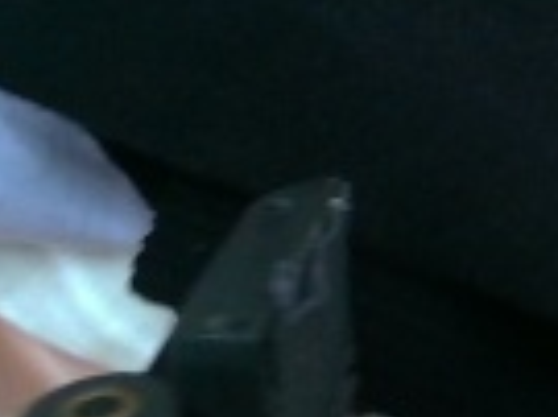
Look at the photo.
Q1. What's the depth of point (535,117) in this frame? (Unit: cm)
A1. 13.1 cm

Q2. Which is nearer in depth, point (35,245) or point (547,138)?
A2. point (547,138)

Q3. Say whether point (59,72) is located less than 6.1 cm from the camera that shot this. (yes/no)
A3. no

